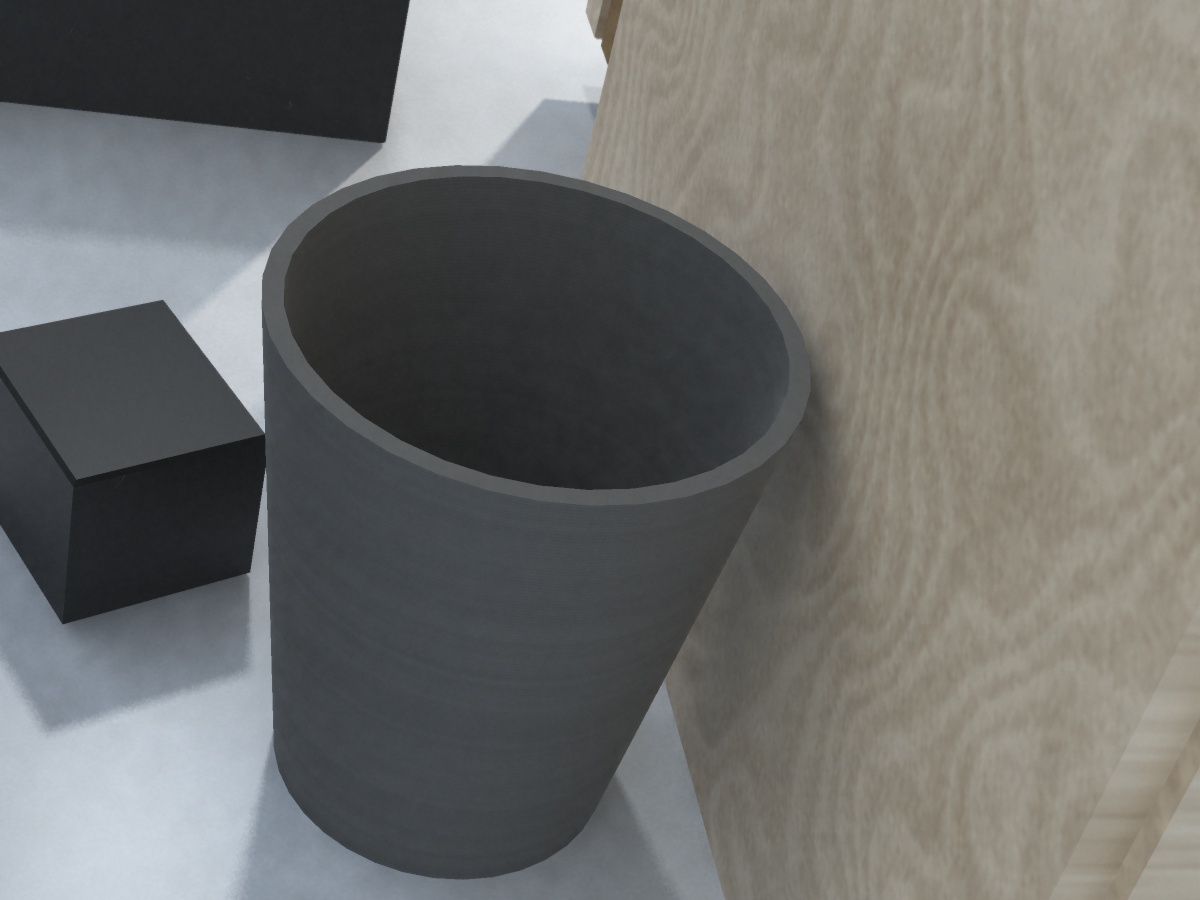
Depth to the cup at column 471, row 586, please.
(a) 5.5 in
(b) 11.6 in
b

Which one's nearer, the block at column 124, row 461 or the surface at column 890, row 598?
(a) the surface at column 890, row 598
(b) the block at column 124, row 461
a

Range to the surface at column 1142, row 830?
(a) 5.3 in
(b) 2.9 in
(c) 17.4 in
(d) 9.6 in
d

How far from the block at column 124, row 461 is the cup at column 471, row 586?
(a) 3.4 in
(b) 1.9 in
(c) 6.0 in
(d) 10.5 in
a

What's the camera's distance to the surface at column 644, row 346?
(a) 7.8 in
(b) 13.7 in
b

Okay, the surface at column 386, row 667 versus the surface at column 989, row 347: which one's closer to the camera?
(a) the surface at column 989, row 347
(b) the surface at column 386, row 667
a

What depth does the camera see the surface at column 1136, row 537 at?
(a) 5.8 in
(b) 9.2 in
b

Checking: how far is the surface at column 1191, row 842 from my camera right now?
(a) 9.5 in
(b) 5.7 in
a

